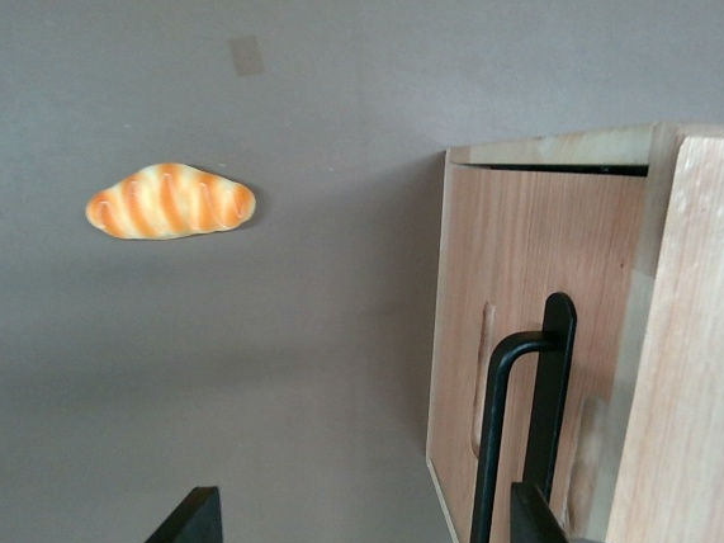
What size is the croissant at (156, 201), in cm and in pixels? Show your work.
Physical size ≈ 13.5 cm
Edges: (89, 201), (255, 201)
Size in pixels = 255 - 89 = 166 px
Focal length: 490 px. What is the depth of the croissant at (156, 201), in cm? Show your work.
Depth = focal length · physical size / size in pixels = 490 · 13.5 / 166 = 39.8 cm
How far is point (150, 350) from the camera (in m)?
0.477
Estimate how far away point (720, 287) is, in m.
0.172
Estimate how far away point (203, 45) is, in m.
0.411
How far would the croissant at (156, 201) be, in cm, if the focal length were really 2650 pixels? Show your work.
Depth = focal length · physical size / size in pixels = 2650 · 13.5 / 166 = 215.5 cm
